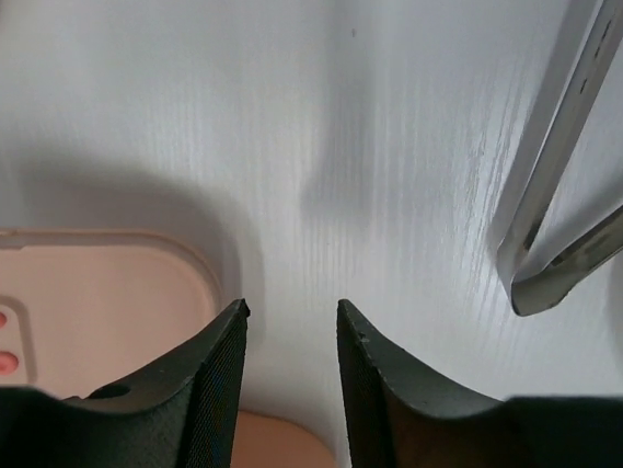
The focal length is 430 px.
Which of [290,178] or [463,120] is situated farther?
[290,178]

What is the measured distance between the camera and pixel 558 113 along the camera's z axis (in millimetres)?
162

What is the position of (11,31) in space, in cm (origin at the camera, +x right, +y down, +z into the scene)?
(-13.4, -9.0, 18.9)

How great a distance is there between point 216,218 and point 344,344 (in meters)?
0.109

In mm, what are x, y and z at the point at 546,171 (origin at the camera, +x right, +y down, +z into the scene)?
(92, -24, 170)

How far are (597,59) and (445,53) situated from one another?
0.051 meters

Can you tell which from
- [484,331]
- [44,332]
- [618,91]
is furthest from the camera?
[484,331]

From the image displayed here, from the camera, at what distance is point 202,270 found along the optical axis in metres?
0.181

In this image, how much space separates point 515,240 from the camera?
7.16 inches

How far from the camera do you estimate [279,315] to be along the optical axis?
0.219 m

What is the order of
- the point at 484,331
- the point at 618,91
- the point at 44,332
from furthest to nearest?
the point at 484,331, the point at 44,332, the point at 618,91

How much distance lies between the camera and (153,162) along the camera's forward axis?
199mm

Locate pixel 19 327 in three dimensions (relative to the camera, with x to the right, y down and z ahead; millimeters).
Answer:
(-129, 41, 182)

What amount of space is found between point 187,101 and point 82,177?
0.232 ft

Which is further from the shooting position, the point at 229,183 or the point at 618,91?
the point at 229,183

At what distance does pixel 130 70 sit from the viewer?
0.608 ft

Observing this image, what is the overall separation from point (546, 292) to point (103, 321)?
182mm

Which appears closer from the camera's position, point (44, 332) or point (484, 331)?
point (44, 332)

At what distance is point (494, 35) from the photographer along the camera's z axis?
0.514 ft

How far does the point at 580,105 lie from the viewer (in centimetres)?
15.9

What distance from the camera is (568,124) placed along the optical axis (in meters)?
0.162

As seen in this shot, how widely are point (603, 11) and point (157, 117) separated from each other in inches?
6.87

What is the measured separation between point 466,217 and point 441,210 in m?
0.011
